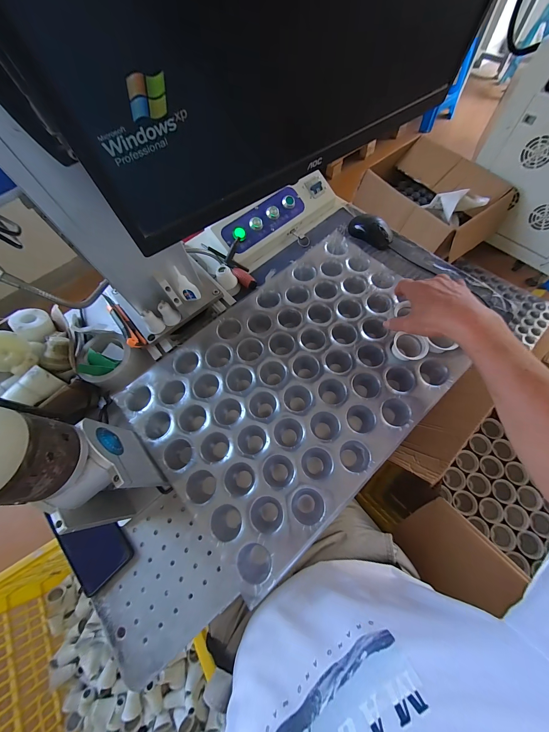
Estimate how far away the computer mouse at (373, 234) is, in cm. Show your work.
Edge pixels: (350, 220), (392, 241)
Physical size parallel to the image plane ≈ 10.8 cm
Size in the image = √((392 − 350)² + (241 − 220)²) = 47 px
Focal length ≈ 260 px
Distance from the camera = focal length × physical size / size in the image = 260 × 10.8 / 47 = 59.7 cm
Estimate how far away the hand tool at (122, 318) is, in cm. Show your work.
Edge pixels: (103, 295), (142, 348)
Physical size parallel to the image plane ≈ 12.3 cm
Size in the image = √((142 − 103)² + (348 − 295)²) = 66 px
Distance from the camera = focal length × physical size / size in the image = 260 × 12.3 / 66 = 48.5 cm
